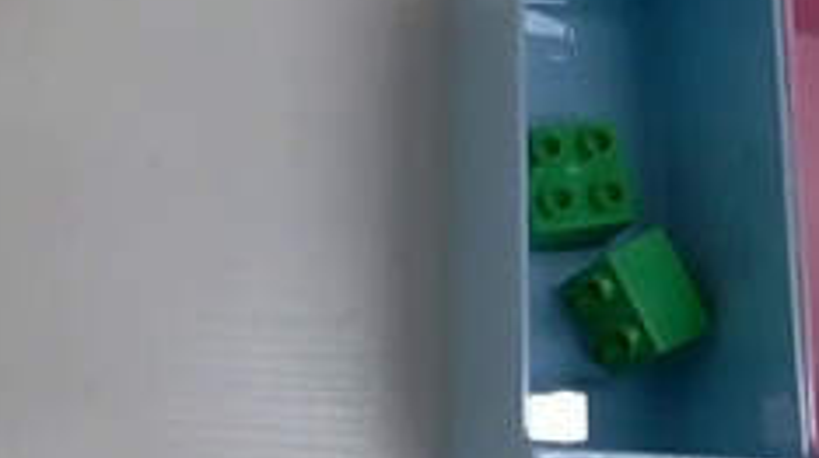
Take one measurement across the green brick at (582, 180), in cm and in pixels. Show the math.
Actual size ~ 3.8 cm
Edge pixels: (582, 120), (582, 246)
Size in pixels = 246 - 120 = 126 px
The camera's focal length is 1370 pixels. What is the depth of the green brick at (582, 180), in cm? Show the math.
Distance from the camera = focal length * actual size / size in pixels = 1370 * 3.8 / 126 = 41.3 cm
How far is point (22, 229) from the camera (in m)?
0.388
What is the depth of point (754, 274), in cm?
36.3
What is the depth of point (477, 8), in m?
0.395
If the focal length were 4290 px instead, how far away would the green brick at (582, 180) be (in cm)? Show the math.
Distance from the camera = focal length * actual size / size in pixels = 4290 * 3.8 / 126 = 129.4 cm
